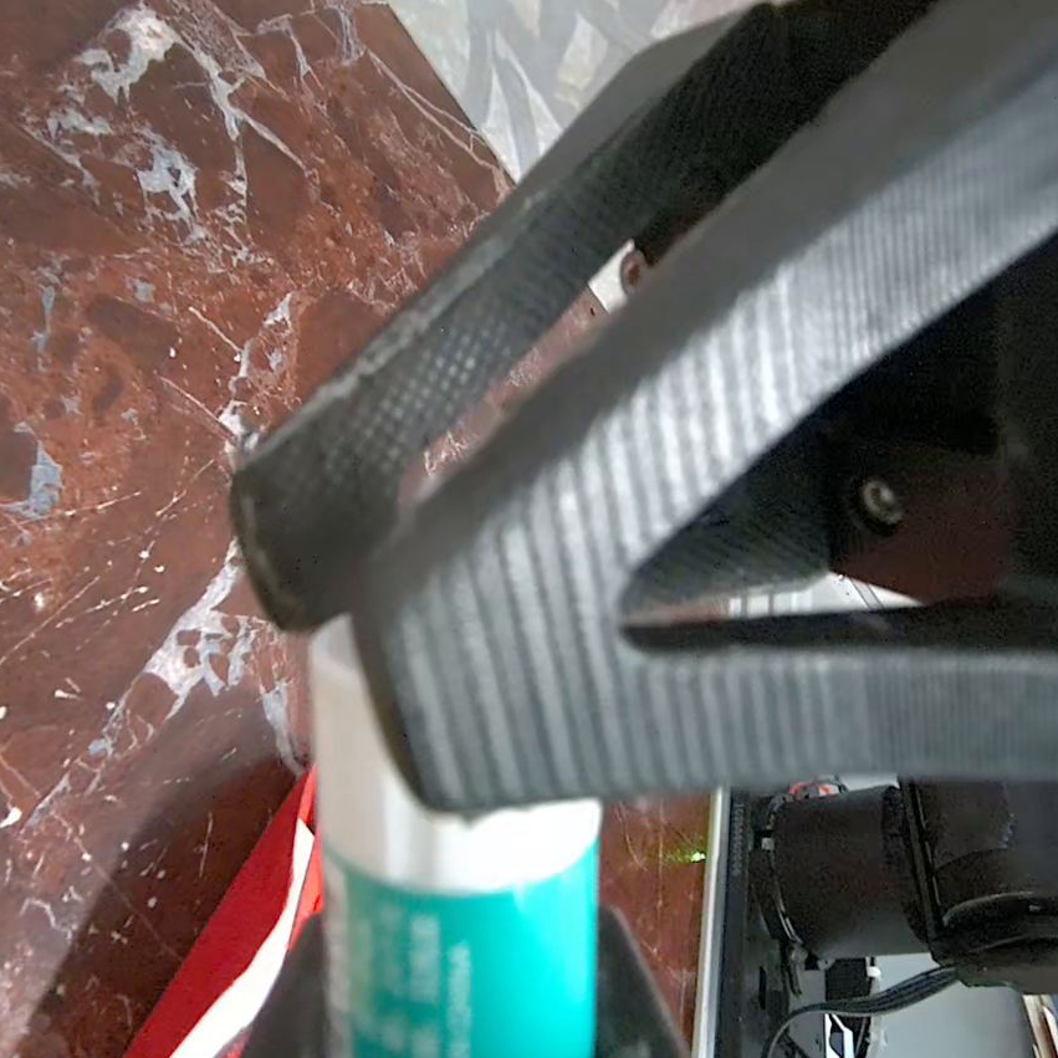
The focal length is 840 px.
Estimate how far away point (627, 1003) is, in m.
0.076
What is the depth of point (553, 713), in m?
0.051
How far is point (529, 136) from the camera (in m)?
0.550
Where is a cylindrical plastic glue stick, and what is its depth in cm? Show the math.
Location: (450, 1026)
Opposite edges: (326, 930), (596, 919)
Size in the image = √((596 − 326)² + (930 − 919)²) = 270 px
Real size ≈ 2.0 cm
Depth = focal length × real size ÷ size in the image = 840 × 2.0 ÷ 270 = 6.2 cm
